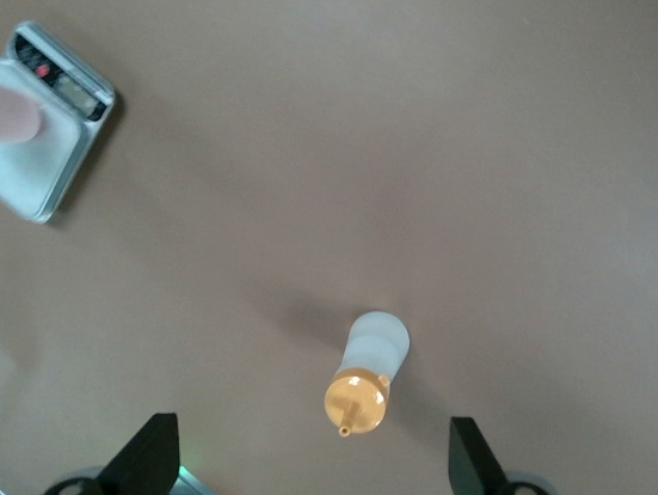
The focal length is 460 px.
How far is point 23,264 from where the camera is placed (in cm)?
64.4

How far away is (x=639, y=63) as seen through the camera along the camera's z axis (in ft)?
1.401

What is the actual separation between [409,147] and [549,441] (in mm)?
370

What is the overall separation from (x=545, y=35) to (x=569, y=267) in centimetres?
23.3

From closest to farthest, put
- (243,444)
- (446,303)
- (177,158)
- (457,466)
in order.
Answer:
(457,466)
(446,303)
(177,158)
(243,444)

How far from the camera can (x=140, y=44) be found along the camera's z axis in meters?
0.546

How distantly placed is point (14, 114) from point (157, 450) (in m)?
0.516

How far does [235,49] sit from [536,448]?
568mm

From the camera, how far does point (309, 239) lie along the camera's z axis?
53.9 centimetres

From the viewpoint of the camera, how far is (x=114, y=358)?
636 millimetres

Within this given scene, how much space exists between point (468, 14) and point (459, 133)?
0.376 ft

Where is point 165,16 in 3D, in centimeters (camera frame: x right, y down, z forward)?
(-18.5, -26.1, 53.2)

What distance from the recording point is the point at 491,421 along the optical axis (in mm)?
524

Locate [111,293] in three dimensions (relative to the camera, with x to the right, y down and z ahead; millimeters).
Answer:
(-286, 61, 618)

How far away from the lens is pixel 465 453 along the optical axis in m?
0.124

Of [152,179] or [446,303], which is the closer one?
[446,303]

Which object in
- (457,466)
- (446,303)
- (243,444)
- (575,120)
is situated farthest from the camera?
(243,444)

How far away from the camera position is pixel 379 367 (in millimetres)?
415

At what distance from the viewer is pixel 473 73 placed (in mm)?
465

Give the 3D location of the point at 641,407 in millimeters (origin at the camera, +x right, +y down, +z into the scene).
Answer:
(340, 173, 480)

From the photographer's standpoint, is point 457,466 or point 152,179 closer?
point 457,466

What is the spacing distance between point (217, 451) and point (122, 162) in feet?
1.304

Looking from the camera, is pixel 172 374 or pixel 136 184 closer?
pixel 136 184
